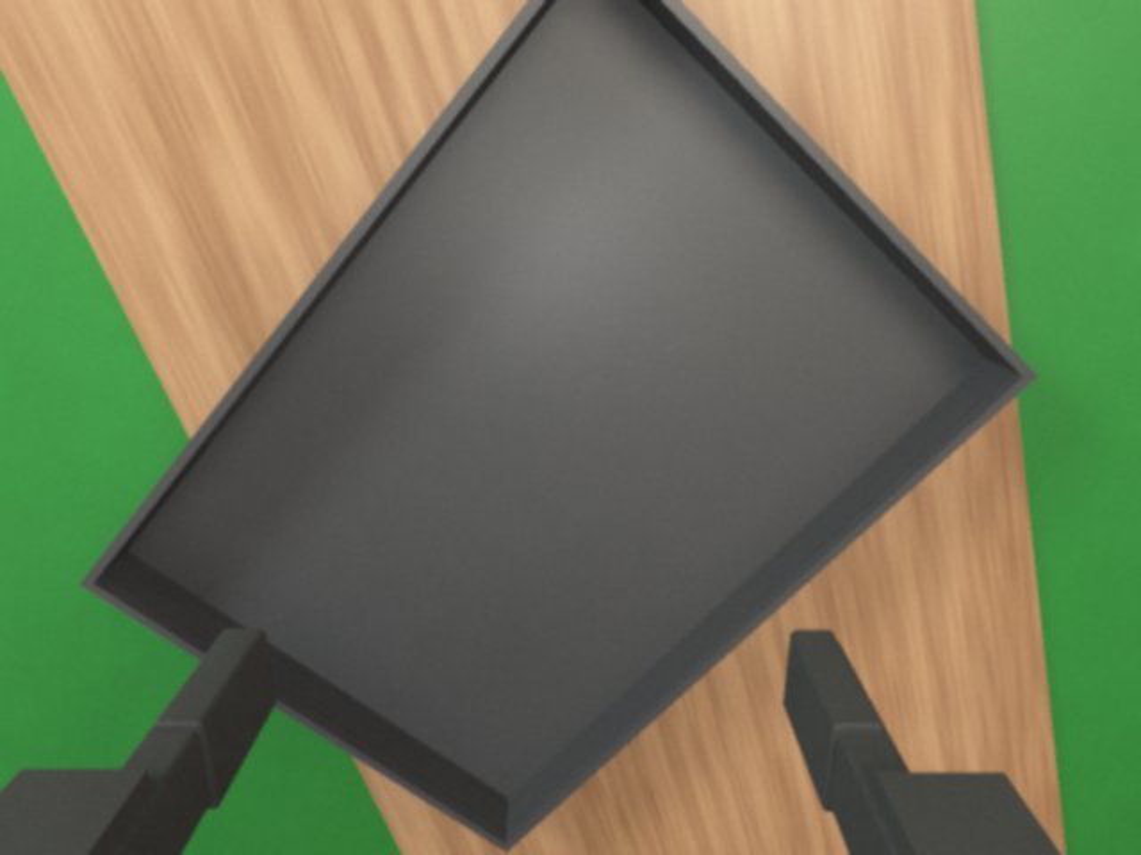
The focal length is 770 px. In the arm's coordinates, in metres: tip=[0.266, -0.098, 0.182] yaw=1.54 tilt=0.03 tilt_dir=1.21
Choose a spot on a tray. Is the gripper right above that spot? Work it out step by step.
Tray: pixel (560, 419)
Going straight down, the gripper lands at: (537, 469)
Offset right in the picture ≈ 0.007 m
Offset up in the picture ≈ 0.017 m
Picture right, in the arm's axes = (cos(yaw), sin(yaw)) = (cos(1.54), sin(1.54)) = (0.031, 1.000)
Picture up, in the arm's axes = (-sin(yaw), cos(yaw)) = (-1.000, 0.031)
Move = offset right × picture right + offset up × picture up = 0.007 × (0.031, 1.000) + 0.017 × (-1.000, 0.031) = (-0.017, 0.008) m
Goal = tip + move = (0.266, -0.098) + (-0.017, 0.008) = (0.249, -0.090) m
Distance to move = √((-0.017)² + 0.008²) = 0.019 m
Lined up (within 0.02 m)? 0.019 < 0.02, so yes
